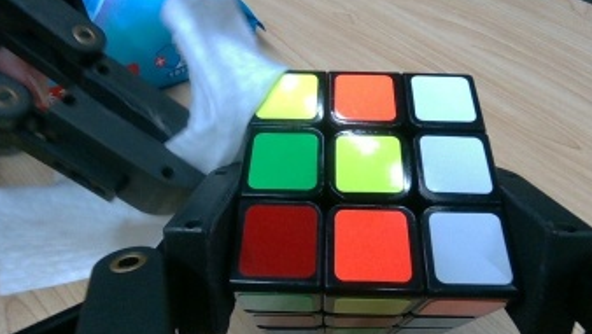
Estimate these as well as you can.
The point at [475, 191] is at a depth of 7 centimeters.
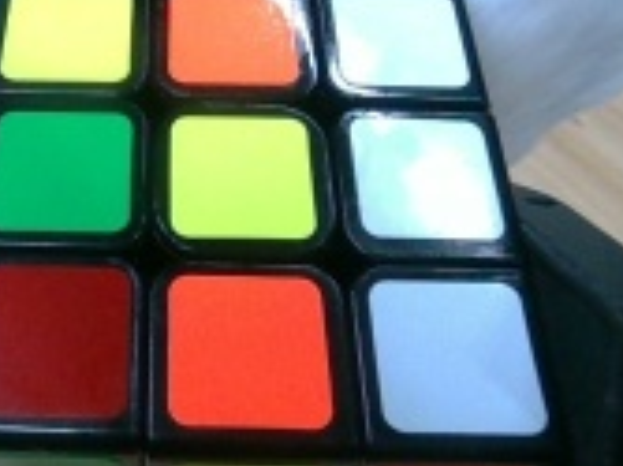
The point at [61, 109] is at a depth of 7 centimeters.
